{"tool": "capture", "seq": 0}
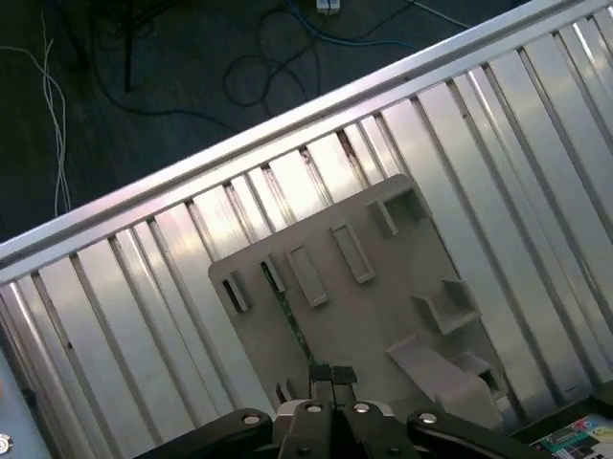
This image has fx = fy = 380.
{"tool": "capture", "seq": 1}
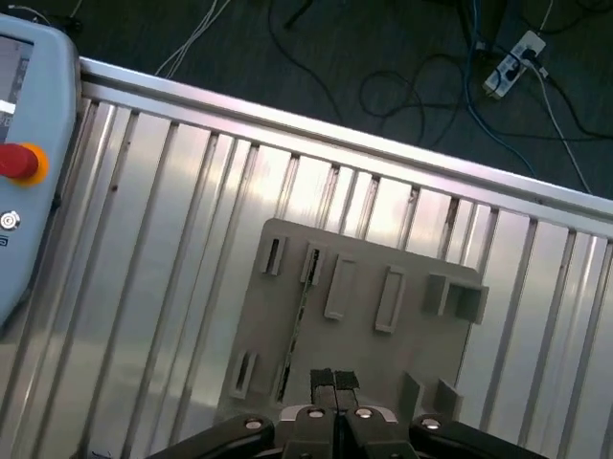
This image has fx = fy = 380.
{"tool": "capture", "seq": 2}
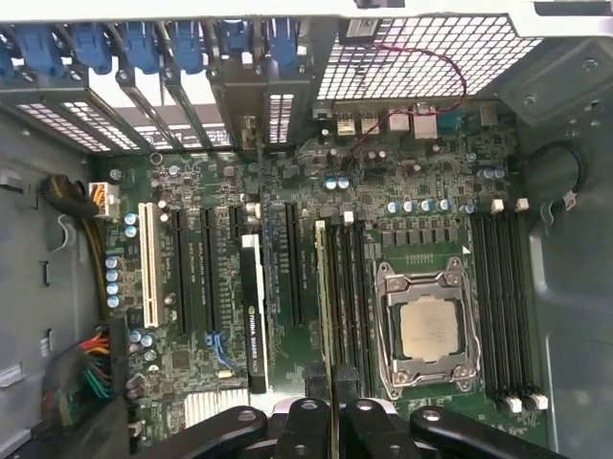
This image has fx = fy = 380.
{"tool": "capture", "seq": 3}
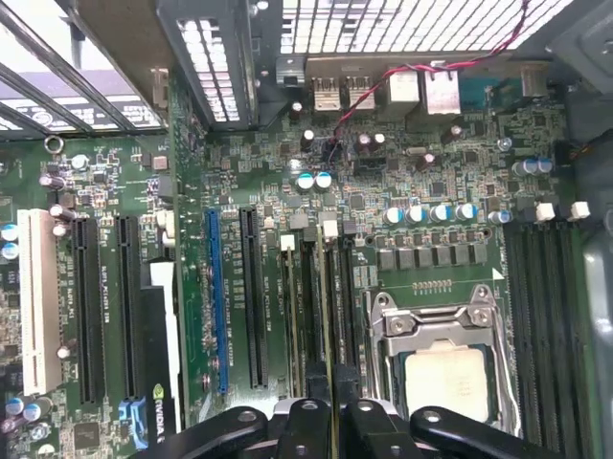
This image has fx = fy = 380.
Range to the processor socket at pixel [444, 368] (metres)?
0.196
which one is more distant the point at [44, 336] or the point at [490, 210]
point at [490, 210]
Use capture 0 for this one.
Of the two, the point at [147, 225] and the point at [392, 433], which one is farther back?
point at [147, 225]
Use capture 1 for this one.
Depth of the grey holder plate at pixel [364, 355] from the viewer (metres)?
0.348
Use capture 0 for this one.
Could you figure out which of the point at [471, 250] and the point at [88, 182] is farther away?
point at [88, 182]
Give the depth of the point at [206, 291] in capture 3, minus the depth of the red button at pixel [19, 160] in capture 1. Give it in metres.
-0.140
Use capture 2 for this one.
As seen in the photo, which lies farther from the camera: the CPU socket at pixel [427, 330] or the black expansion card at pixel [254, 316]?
CPU socket
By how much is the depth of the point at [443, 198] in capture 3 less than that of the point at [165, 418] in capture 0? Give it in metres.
0.140
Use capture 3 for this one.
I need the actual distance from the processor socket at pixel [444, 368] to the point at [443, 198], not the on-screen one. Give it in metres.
0.091
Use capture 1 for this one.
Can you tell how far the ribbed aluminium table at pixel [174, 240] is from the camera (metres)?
0.356
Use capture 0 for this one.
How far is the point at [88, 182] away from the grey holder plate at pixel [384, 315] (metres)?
1.133
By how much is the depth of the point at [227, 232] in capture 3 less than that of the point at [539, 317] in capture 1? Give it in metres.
0.162
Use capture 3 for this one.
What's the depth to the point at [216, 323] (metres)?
0.185
